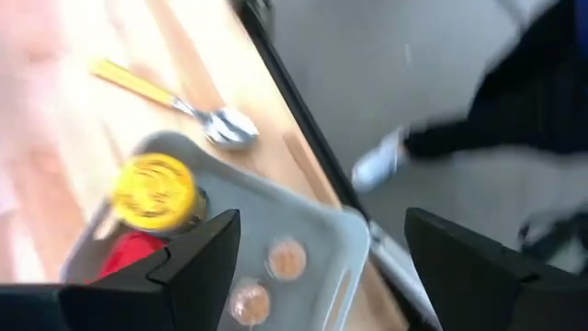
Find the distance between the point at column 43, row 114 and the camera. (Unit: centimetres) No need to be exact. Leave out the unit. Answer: 29
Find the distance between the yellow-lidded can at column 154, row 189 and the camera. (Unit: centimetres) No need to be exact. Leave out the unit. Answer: 19
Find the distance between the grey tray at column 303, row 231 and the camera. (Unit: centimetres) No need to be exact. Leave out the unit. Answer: 30
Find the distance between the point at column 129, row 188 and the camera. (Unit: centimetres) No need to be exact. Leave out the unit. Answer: 18
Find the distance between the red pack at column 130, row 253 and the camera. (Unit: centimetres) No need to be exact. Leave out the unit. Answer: 20
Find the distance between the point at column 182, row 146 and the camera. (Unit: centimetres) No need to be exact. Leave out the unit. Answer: 25
